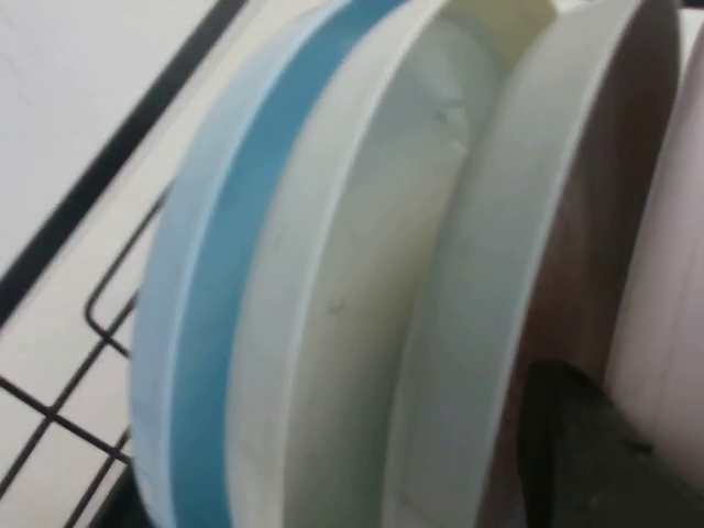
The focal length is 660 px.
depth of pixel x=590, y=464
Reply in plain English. That's 8.0cm.
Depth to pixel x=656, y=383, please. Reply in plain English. 9.3cm, roughly.
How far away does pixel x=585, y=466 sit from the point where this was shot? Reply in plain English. 8.0cm from the camera.
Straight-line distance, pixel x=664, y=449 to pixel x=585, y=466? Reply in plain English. 2.3cm
